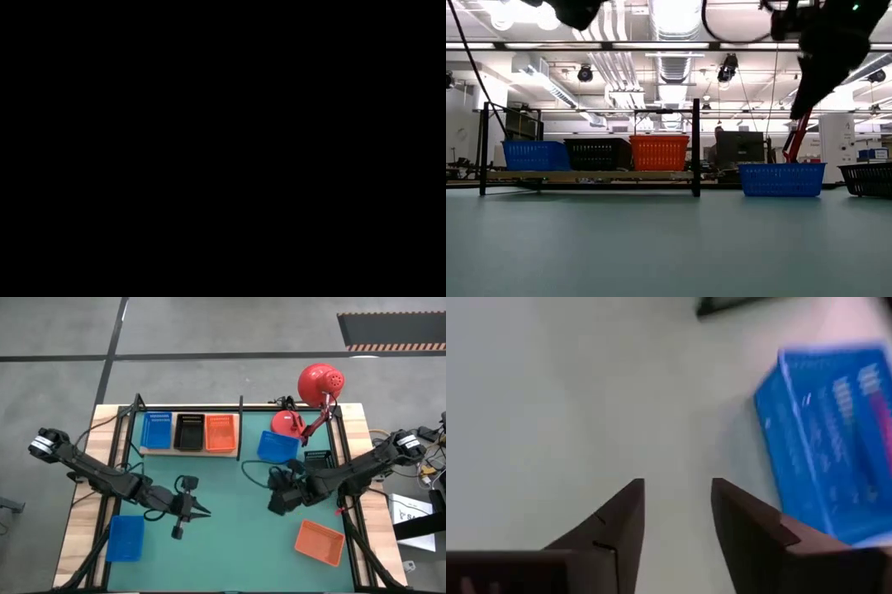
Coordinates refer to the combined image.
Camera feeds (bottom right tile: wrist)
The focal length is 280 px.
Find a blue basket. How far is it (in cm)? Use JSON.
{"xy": [840, 448], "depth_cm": 26.4}
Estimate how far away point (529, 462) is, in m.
0.21
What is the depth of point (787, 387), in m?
0.21
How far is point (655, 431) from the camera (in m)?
0.23
